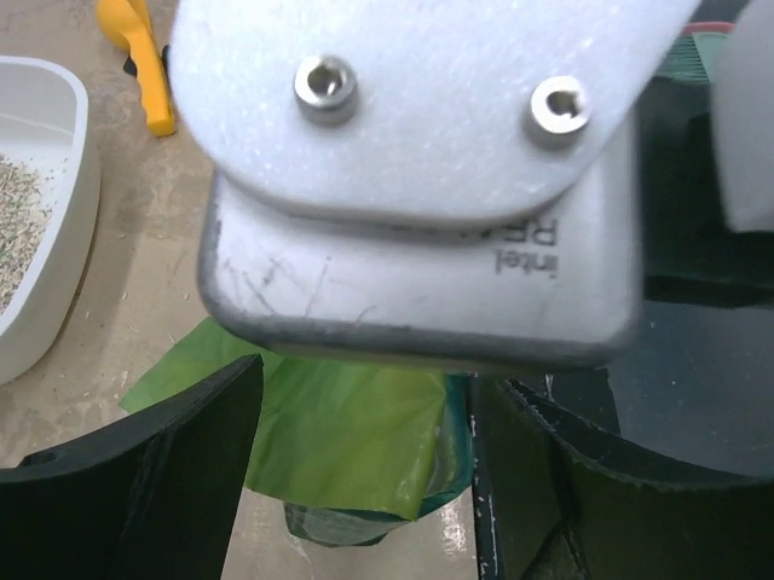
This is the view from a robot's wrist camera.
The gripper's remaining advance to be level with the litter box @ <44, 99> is 30.3 centimeters.
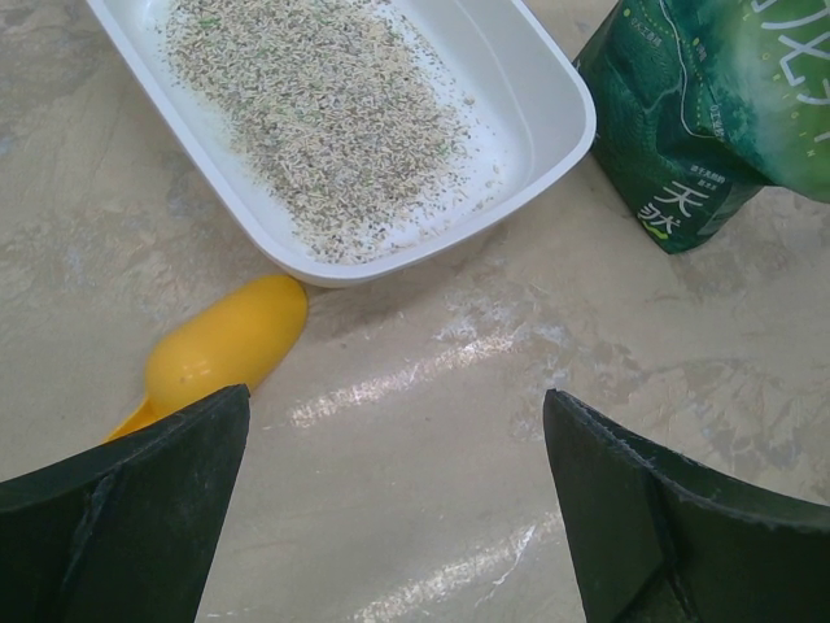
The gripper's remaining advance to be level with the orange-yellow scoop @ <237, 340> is 10.8 centimeters.
